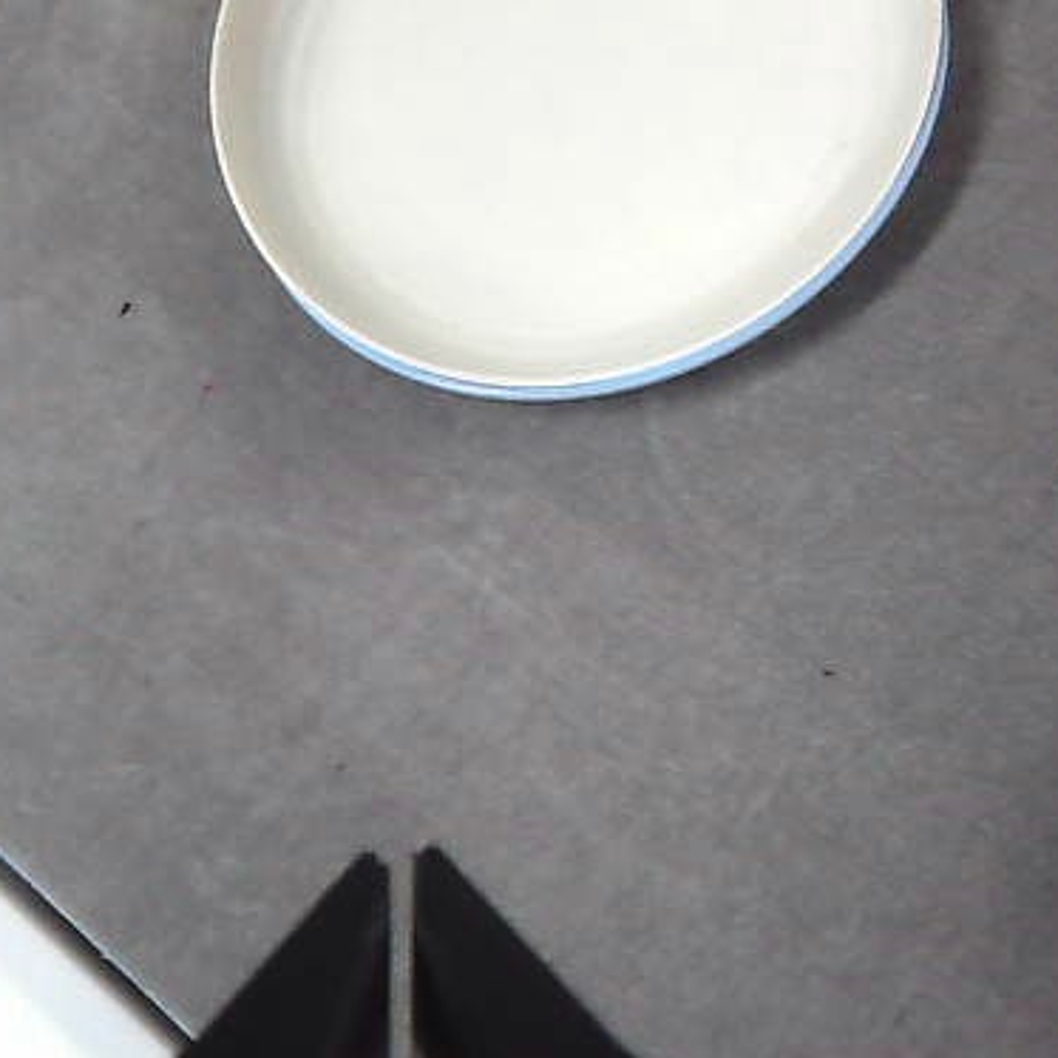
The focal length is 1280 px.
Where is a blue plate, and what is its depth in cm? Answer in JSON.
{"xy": [900, 180], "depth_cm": 32.5}
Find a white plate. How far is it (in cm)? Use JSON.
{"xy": [577, 126], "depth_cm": 37.4}
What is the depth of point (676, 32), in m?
0.374
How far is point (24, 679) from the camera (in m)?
0.382
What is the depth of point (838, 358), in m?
0.342
